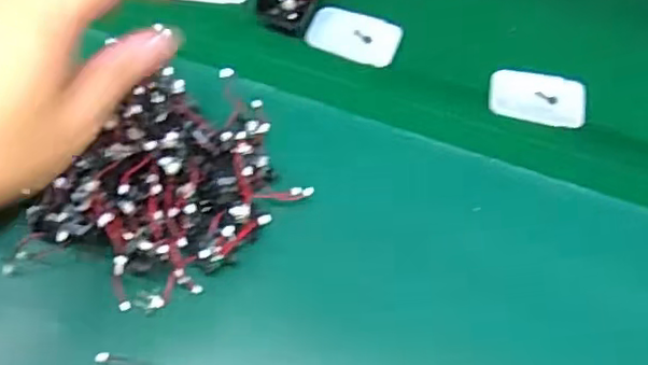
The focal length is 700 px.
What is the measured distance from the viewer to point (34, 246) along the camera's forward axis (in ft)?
1.495

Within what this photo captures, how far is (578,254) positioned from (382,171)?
146 mm

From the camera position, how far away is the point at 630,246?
0.469 m

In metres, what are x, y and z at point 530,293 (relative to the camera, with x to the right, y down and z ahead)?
(0.143, 0.077, 0.483)

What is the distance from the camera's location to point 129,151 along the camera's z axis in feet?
1.442

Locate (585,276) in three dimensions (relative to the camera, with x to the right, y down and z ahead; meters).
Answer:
(0.179, 0.064, 0.476)

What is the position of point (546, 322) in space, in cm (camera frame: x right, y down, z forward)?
(15.4, 9.7, 48.0)

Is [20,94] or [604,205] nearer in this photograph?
[20,94]

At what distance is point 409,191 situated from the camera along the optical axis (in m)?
0.487

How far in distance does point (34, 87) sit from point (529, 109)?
37.4cm

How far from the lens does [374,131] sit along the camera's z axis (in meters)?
0.492

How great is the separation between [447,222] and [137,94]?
228mm

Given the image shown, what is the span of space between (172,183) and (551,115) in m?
0.286

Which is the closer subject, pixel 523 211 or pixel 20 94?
pixel 20 94

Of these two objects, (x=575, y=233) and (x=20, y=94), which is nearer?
(x=20, y=94)

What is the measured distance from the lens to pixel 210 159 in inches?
18.62

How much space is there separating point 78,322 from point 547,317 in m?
0.318

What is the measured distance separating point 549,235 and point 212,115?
260 millimetres

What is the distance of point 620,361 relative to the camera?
1.524 feet

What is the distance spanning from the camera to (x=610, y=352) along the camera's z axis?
0.467 m

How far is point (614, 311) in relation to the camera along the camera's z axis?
0.469 meters
